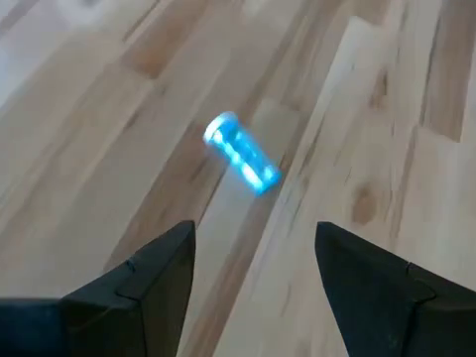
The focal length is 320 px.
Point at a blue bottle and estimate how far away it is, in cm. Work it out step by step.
Position in the image: (226, 135)
Edge pixels: (213, 120), (275, 183)
Size in the image = √((275 − 213)² + (183 − 120)²) = 88 px
True size ≈ 6.5 cm
Distance from the camera = focal length × true size / size in the image = 320 × 6.5 / 88 = 23.6 cm
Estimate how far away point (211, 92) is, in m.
0.276
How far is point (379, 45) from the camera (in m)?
0.324
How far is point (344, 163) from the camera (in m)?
0.265
